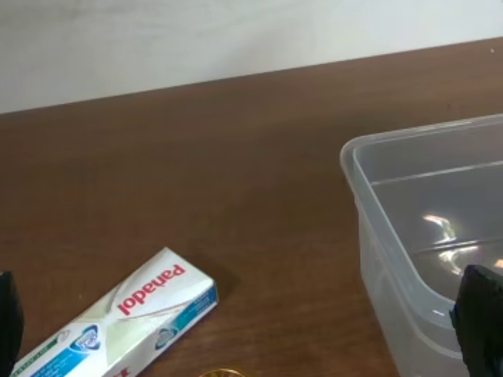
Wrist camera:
The lateral and vertical move bringing the gripper in line with the box seen at column 128, row 327 is 66 millimeters left and 141 millimeters down.
The depth of the box seen at column 128, row 327 is 257 millimeters.
